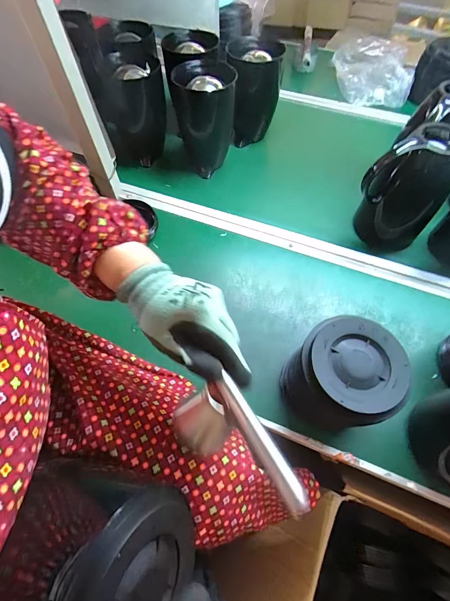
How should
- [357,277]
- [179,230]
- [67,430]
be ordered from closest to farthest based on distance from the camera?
1. [67,430]
2. [357,277]
3. [179,230]

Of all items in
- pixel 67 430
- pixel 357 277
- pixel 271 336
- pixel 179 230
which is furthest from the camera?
pixel 179 230

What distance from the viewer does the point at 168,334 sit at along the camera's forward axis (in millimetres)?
268

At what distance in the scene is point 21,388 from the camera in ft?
0.71

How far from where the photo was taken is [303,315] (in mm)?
530

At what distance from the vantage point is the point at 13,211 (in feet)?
0.94

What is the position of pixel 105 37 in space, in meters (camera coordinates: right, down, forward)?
(-0.288, -0.632, 0.711)

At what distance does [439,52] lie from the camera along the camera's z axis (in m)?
0.79

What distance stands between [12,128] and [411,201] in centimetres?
62.8

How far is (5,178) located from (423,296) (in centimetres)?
63.6

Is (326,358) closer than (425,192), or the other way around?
(326,358)

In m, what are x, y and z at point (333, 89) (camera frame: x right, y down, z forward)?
(0.338, -0.658, 0.922)

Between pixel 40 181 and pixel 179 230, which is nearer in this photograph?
pixel 40 181

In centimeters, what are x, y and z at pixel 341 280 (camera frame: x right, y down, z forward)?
(22.3, -3.9, 56.6)

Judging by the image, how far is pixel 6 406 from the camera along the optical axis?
0.20 meters

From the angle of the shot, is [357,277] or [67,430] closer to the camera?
[67,430]

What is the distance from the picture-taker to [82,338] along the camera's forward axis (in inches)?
15.80

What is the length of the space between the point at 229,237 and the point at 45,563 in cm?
53.6

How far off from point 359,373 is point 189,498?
8.74 inches

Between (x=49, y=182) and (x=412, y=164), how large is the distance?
565 millimetres

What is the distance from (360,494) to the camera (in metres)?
0.42

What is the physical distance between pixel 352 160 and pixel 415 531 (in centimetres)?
79.4

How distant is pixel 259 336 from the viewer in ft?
1.67
